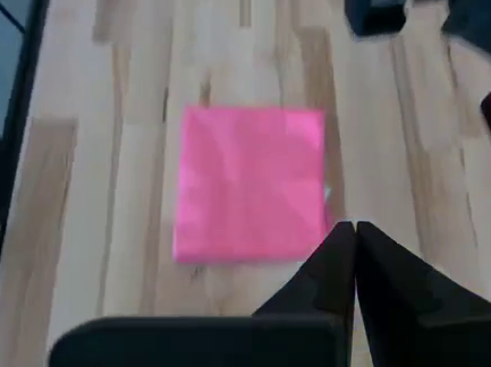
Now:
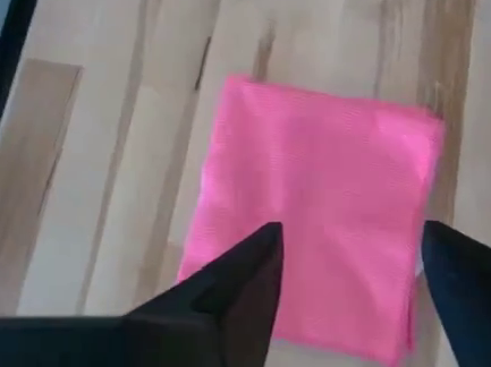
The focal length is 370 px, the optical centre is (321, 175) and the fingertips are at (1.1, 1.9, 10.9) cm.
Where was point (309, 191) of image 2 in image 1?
[252, 166]
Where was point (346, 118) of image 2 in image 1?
[266, 122]
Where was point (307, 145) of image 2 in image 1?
[245, 140]
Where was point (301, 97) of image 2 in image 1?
[236, 114]
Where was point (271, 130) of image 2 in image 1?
[221, 136]
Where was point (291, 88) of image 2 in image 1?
[229, 110]
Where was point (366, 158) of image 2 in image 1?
[283, 141]
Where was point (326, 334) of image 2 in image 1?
[280, 246]
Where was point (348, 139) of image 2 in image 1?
[270, 133]
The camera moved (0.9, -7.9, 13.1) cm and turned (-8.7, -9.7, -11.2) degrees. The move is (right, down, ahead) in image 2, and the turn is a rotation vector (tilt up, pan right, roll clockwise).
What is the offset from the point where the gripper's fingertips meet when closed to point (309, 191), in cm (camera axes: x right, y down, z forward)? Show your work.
In image 1: (252, 166)
Lens distortion: small
Corrected for the turn = (252, 166) rotated by (8.7, 9.7, 11.2) degrees = (323, 103)
Disparity in y = 103 - 191 = -88 px
Pixels from centre = 103 - 175 = -72 px
Depth = (focal length · move down - pixels from centre · move ahead) / disparity = (370 · (-7.9) - (-72) · 13.1) / (-88) = (-2923 - (-943.2)) / (-88) = -1979.8 / (-88) = 22.5 cm
Right of the camera = (x - centre x) · depth / focal length = (309 - 321) · 22.5 / 370 = -0.7 cm
Down from the camera = (y - centre y) · depth / focal length = (191 - 175) · 22.5 / 370 = 1.0 cm
From the fingertips = (right, down, depth) - fingertips = (-0.7, 1.0, 22.5) - (1.1, 1.9, 10.9) = (-1.8, -0.9, 11.6) cm
Between the fingers? no
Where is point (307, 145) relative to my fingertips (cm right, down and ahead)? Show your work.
In image 1: (245, 140)
Lens distortion: small
Corrected for the turn = (245, 140) rotated by (8.7, 9.7, 11.2) degrees = (321, 75)
Disparity in y = 75 - 145 = -70 px
Pixels from centre = 75 - 175 = -100 px
Depth = (focal length · move down - pixels from centre · move ahead) / disparity = (370 · (-7.9) - (-100) · 13.1) / (-70) = (-2923 - (-1310)) / (-70) = -1613 / (-70) = 23.0 cm
Right of the camera = (x - centre x) · depth / focal length = (307 - 321) · 23.0 / 370 = -0.9 cm
Down from the camera = (y - centre y) · depth / focal length = (145 - 175) · 23.0 / 370 = -1.9 cm
From the fingertips = (right, down, depth) - fingertips = (-0.9, -1.9, 23.0) - (1.1, 1.9, 10.9) = (-2.0, -3.8, 12.1) cm
Between the fingers? no
